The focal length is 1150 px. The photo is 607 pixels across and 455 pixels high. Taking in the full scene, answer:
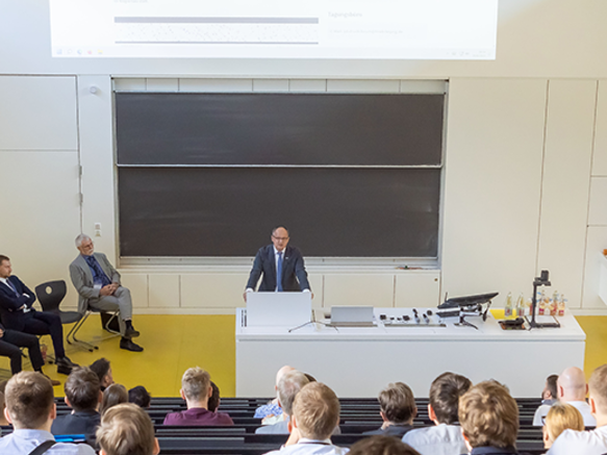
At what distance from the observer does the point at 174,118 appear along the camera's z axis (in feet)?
38.6

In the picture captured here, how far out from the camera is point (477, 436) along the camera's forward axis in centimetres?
463

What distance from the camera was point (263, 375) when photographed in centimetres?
971

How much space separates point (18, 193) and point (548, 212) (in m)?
5.47

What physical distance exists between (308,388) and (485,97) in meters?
7.00

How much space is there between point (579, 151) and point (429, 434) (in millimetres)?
6964

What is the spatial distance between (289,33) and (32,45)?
101 inches

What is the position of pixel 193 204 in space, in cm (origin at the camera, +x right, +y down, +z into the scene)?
(-114, -23, 1195)

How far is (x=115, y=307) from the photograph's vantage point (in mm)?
11366

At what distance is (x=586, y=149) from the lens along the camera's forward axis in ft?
38.9

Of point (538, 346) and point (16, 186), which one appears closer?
point (538, 346)

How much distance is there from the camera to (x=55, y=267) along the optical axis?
1199 centimetres

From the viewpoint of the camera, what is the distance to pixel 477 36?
11.4 metres

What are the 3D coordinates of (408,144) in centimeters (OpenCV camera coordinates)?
(108, -85, 1186)

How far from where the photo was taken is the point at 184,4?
11137 millimetres

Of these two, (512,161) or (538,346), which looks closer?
(538,346)

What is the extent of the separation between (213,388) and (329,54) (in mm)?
4690

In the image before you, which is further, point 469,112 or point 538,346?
point 469,112

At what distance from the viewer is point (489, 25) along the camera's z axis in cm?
1141

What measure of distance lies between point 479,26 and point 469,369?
3566 millimetres

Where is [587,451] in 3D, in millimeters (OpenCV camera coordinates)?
(1347, 1062, 5431)
